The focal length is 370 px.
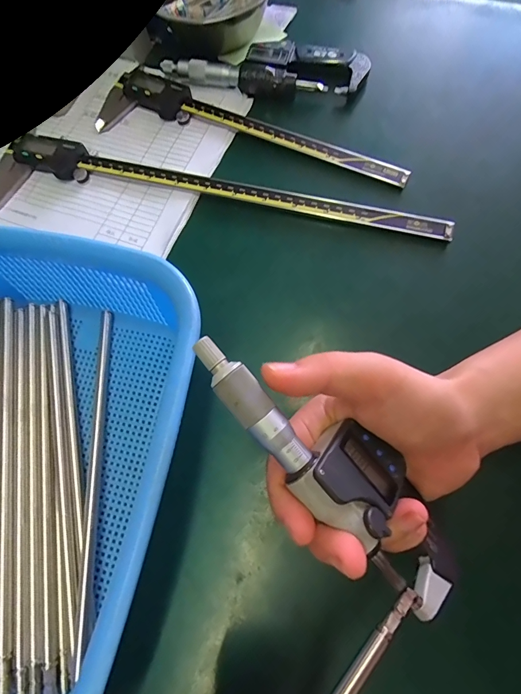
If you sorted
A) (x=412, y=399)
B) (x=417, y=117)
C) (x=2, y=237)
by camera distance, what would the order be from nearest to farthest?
1. (x=412, y=399)
2. (x=2, y=237)
3. (x=417, y=117)

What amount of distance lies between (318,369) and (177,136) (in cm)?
27.7

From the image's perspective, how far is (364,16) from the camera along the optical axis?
1.204 feet

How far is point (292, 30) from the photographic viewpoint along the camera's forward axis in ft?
1.180

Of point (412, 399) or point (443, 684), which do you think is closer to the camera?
point (412, 399)

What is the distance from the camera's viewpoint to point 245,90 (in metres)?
0.338

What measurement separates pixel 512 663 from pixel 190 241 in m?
0.386

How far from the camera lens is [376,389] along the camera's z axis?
16.9 centimetres

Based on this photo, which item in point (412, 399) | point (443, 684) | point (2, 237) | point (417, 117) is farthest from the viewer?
point (417, 117)

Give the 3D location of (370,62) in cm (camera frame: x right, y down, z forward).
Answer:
(9.9, -25.4, 33.4)

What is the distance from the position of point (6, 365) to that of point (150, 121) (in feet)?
0.798

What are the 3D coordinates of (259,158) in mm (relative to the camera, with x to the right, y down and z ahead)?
(-1, -163, 322)

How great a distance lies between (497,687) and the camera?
0.841 feet

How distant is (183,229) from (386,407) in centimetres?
21.9

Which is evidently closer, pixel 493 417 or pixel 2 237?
pixel 493 417

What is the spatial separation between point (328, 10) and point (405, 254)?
281 mm

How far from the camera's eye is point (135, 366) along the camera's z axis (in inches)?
10.61

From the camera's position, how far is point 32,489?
23.7 centimetres

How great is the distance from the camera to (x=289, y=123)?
1.136 feet

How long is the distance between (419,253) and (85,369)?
0.873 ft

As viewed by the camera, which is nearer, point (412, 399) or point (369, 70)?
point (412, 399)

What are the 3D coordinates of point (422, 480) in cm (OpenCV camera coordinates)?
(8.3, 6.9, 19.2)

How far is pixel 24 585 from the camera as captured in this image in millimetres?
219
